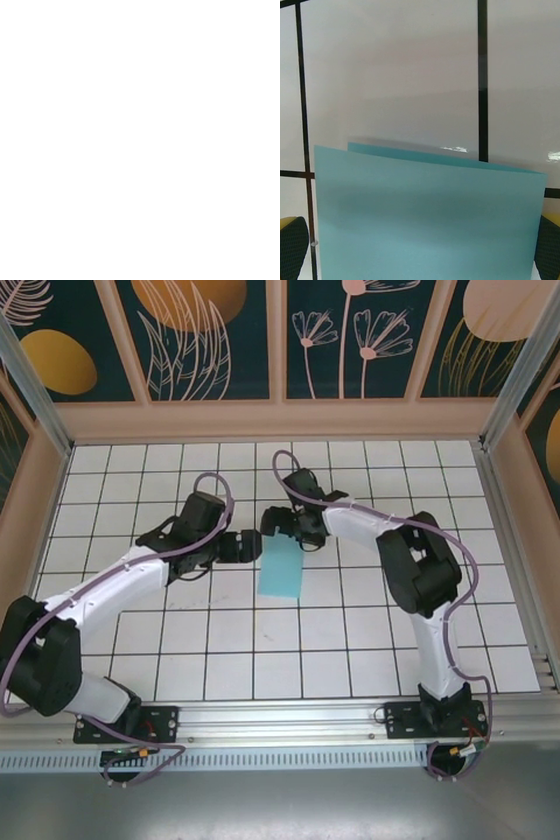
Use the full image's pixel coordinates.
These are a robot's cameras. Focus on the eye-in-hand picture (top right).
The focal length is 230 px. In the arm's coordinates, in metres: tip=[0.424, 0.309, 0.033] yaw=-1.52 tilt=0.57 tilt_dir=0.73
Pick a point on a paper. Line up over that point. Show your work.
Paper: pixel (424, 221)
Where the gripper would land: (427, 217)
Offset right in the image ≈ -0.001 m
Offset up in the image ≈ -0.003 m
Image right, in the arm's axes = (cos(yaw), sin(yaw)) = (cos(-1.52), sin(-1.52)) = (0.051, -0.999)
Image up, in the arm's axes = (-sin(yaw), cos(yaw)) = (0.999, 0.051)
Move = offset right × image right + offset up × image up = -0.001 × (0.051, -0.999) + (-0.003) × (0.999, 0.051) = (-0.003, 0.001) m
Goal = tip + move = (0.424, 0.309) + (-0.003, 0.001) = (0.421, 0.310) m
Distance to move = √((-0.003)² + 0.001²) = 0.003 m
Lined up already (within 0.02 m)? 0.003 < 0.02, so yes
